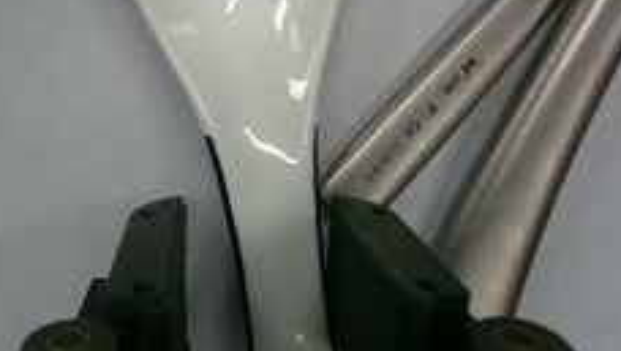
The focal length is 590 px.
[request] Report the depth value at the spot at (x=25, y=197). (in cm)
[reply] 10.2
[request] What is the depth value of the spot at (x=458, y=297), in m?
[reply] 0.072
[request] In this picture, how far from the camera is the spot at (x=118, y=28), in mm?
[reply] 106
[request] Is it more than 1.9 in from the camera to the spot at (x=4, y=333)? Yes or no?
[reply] Yes.
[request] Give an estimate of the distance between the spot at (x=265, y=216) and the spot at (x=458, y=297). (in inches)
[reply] 1.2
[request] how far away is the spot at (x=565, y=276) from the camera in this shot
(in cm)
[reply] 12.5
